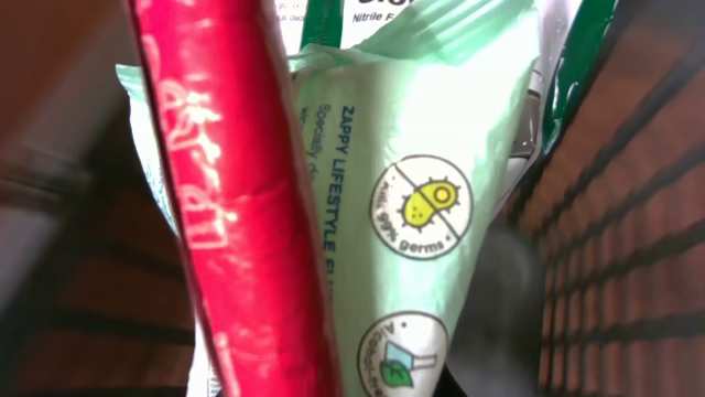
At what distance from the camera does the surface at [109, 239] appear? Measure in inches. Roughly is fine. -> 7 in
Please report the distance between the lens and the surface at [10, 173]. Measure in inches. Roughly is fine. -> 5 in
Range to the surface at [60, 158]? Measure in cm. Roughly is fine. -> 15 cm
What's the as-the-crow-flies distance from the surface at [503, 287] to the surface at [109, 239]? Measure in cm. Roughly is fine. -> 30 cm
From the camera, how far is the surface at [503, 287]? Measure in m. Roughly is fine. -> 0.32 m
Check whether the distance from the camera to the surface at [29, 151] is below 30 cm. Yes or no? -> Yes
